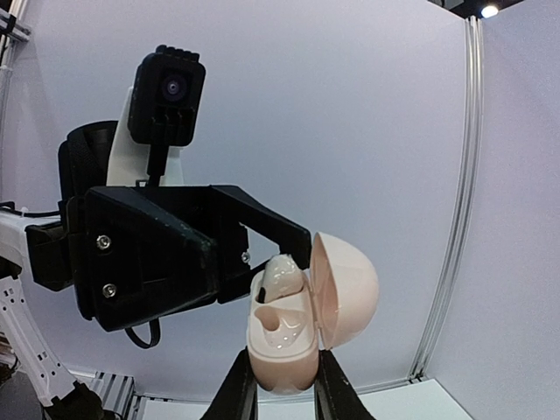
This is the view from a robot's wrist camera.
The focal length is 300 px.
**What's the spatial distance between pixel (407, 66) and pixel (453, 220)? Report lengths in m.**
About 0.367 metres

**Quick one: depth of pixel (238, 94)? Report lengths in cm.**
About 49.4 centimetres

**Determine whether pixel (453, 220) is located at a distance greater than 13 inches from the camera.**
Yes

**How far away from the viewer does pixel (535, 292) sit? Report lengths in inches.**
About 15.9 inches

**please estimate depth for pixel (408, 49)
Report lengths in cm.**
About 53.5 centimetres

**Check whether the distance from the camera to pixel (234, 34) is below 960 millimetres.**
Yes

